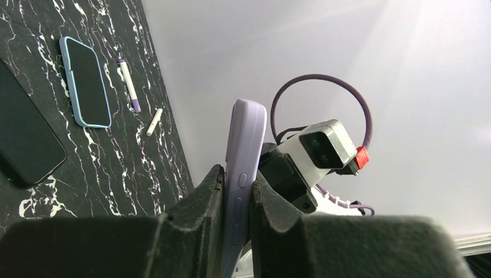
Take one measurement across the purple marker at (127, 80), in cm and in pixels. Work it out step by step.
Physical size: about 12.4 cm
Edges: (121, 59), (138, 112)
Apparent size = sqrt((138 - 121)^2 + (112 - 59)^2) = 56 px
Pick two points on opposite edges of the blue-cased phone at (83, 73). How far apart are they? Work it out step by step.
Physical size: about 15.2 cm
Edges: (76, 40), (94, 127)
Apparent size = sqrt((94 - 76)^2 + (127 - 40)^2) = 89 px
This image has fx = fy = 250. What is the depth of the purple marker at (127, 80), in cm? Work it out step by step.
Depth = focal length * physical size / apparent size = 250 * 12.4 / 56 = 55.4 cm
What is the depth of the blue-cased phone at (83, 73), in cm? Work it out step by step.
Depth = focal length * physical size / apparent size = 250 * 15.2 / 89 = 42.7 cm
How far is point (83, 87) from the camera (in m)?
0.411
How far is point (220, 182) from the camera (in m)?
0.113
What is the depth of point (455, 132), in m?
0.732
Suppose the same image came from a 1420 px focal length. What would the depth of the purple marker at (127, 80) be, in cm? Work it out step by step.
Depth = focal length * physical size / apparent size = 1420 * 12.4 / 56 = 314.4 cm
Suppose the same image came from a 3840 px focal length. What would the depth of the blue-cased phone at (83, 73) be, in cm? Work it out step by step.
Depth = focal length * physical size / apparent size = 3840 * 15.2 / 89 = 655.8 cm
